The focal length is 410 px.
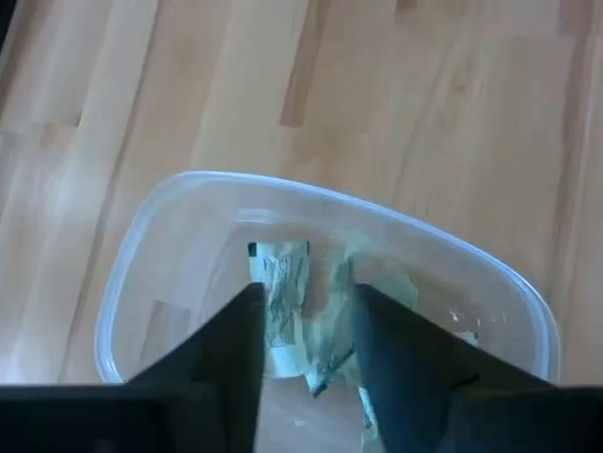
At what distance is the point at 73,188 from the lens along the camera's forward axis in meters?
0.225

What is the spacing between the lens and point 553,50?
0.541 feet

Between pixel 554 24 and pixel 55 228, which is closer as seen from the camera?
pixel 554 24

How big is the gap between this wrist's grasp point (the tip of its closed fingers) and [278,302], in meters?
0.058

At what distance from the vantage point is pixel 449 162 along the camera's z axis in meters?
0.167

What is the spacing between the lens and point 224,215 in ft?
0.630

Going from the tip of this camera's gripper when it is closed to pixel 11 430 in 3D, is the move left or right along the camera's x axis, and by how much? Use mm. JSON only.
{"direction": "left", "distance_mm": 27}

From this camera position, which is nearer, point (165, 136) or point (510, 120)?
point (510, 120)

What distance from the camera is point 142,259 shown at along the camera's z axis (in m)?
0.201

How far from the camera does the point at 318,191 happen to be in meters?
0.180

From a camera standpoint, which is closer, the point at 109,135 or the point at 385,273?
the point at 385,273

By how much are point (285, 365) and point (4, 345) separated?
0.571ft

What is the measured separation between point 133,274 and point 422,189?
0.144 m

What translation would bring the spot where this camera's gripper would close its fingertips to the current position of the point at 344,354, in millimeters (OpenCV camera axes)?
(13, 26, 37)

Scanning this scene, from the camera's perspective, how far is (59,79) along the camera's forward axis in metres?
0.247

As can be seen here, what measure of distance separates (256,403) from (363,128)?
12.9 centimetres

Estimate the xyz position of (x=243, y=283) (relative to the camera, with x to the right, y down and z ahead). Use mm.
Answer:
(-27, 26, 182)

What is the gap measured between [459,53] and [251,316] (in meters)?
0.150

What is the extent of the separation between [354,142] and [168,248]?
0.102m

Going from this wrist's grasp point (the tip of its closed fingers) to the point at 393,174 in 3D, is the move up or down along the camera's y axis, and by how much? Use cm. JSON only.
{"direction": "up", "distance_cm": 4.2}

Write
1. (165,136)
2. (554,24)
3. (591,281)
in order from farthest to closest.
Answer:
1. (165,136)
2. (554,24)
3. (591,281)

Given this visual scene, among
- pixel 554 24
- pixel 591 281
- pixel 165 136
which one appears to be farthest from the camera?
pixel 165 136

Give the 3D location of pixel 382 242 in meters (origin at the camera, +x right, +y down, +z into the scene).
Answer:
(0.033, 0.006, 0.168)

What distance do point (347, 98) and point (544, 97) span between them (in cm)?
7.7

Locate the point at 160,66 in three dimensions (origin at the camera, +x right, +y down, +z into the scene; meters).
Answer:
(-0.080, -0.090, 0.224)

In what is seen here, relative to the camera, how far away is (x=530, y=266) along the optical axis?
0.152 m

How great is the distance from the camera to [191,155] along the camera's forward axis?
20.5cm
